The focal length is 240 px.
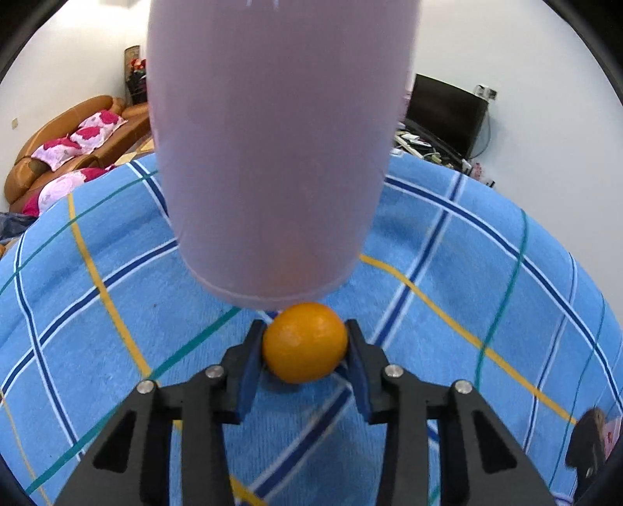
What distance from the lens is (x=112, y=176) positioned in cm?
15.8

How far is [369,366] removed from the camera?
7.9cm

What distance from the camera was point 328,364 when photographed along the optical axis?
9.0cm

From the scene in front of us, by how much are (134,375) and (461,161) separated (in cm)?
162.9

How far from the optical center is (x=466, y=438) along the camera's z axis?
3.9cm

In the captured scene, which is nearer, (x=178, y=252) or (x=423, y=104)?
(x=178, y=252)

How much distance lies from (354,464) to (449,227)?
17.5cm

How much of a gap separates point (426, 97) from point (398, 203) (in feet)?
5.996

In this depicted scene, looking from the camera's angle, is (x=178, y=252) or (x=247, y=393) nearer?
(x=247, y=393)

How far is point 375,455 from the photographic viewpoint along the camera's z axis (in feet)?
0.271

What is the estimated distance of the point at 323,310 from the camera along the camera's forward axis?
9.9cm

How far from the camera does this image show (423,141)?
1.404 meters

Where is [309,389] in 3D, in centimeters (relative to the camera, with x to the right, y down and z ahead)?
(0.2, 5.9, 10.4)

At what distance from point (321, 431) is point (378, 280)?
0.099 metres

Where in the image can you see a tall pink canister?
(272,148)

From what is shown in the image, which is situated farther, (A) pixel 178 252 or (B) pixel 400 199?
(B) pixel 400 199

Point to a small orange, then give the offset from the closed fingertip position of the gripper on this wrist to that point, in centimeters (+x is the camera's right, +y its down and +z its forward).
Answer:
[304, 342], offset (0.0, -0.5, -4.2)

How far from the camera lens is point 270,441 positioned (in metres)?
0.084

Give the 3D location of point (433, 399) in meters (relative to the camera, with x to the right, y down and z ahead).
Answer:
(0.042, 0.044, 0.061)
